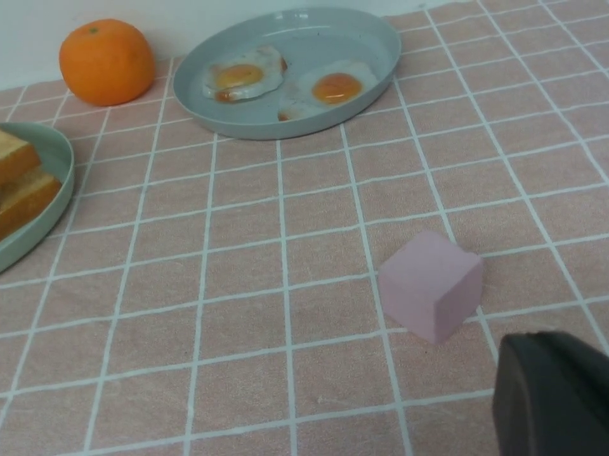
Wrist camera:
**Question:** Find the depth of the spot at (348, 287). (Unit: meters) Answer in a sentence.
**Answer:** Looking through the camera, the spot at (348, 287) is about 0.309 meters away.

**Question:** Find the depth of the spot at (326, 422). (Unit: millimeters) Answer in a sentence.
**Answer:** Seen from the camera, the spot at (326, 422) lies at a depth of 253 millimeters.

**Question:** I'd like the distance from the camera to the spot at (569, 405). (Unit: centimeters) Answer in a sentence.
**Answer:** In this image, the depth of the spot at (569, 405) is roughly 8.8 centimeters.

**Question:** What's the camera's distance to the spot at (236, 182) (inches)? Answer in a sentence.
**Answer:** Looking through the camera, the spot at (236, 182) is about 15.5 inches away.

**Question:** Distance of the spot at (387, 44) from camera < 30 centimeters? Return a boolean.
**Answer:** False

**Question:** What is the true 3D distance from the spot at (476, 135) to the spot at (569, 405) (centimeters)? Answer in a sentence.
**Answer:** The spot at (476, 135) and the spot at (569, 405) are 32.2 centimeters apart.

